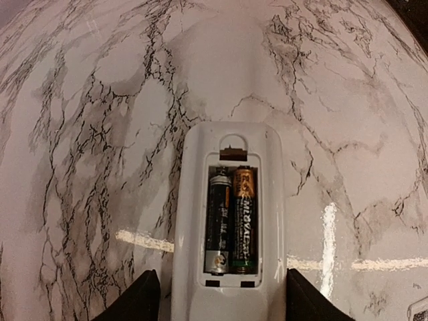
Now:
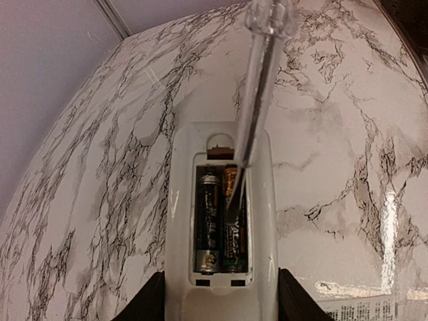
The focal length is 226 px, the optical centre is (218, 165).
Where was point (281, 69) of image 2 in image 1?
[314, 27]
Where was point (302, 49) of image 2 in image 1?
[327, 12]
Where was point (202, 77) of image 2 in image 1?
[205, 12]
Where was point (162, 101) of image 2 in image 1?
[142, 34]
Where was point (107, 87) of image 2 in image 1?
[45, 19]
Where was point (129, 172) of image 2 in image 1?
[95, 139]
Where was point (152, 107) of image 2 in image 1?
[125, 40]
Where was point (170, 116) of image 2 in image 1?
[163, 53]
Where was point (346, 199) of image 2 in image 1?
[419, 191]
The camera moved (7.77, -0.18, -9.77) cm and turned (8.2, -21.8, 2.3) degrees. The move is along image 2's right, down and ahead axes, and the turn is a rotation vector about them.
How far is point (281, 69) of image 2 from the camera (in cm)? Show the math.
In image 1: (314, 27)
Lens distortion: too large to triangulate
Depth by eye: about 25.0 cm
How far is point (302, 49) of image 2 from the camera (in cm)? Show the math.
In image 1: (327, 12)
Lens distortion: too large to triangulate
Depth by eye: about 26.1 cm
